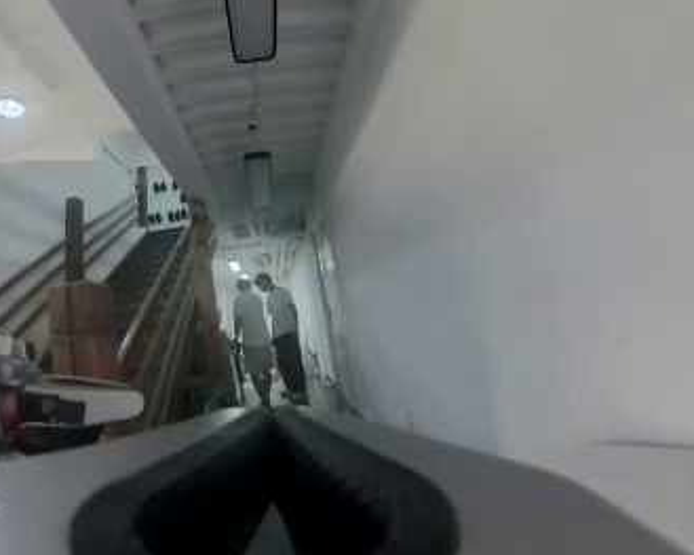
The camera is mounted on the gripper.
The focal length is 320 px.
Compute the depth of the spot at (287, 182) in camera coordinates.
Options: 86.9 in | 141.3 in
141.3 in
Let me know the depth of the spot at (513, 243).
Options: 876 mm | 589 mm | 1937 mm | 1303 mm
876 mm
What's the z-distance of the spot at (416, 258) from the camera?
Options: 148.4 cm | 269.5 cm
148.4 cm
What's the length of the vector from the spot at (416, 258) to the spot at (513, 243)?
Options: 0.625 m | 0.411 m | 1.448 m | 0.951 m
0.625 m
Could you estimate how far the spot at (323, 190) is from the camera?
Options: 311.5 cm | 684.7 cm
311.5 cm
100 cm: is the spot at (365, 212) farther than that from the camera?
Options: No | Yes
Yes
